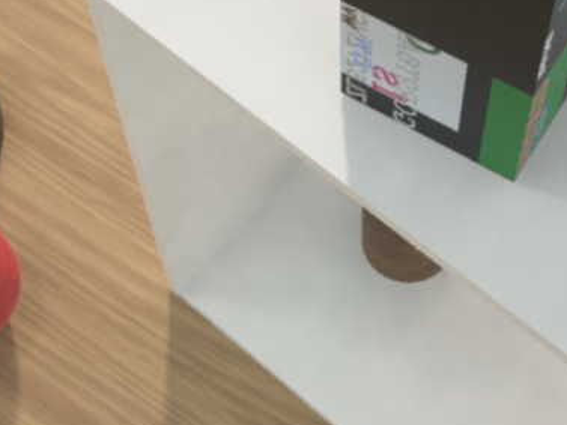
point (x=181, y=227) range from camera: 652 mm
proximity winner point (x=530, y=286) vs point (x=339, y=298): point (x=530, y=286)
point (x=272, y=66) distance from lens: 452 mm
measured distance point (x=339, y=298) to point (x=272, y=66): 260 mm
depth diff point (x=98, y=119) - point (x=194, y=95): 175 mm
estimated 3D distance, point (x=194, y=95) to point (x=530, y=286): 208 mm
